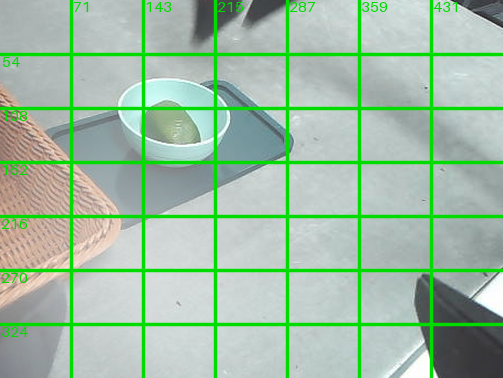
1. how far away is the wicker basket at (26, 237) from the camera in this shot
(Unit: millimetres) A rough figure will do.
Close to 444 mm.
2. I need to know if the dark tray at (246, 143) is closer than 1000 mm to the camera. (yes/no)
yes
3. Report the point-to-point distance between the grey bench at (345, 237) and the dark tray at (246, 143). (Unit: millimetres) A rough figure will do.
About 169 mm.
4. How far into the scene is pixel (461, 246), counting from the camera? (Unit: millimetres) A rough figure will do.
I'd estimate 556 mm.
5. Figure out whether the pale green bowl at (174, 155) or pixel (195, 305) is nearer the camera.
Pixel (195, 305), by the look of it.
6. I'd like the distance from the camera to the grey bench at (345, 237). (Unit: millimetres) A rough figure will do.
Looks like 532 mm.
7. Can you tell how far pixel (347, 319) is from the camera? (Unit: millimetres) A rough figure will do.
About 461 mm from the camera.
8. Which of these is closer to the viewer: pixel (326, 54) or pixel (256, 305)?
pixel (256, 305)
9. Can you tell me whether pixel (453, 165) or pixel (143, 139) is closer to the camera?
It looks like pixel (143, 139) is nearer.
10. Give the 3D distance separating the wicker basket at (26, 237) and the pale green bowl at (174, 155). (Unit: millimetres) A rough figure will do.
161 mm
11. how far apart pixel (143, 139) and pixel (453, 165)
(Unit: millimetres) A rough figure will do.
Just about 403 mm.
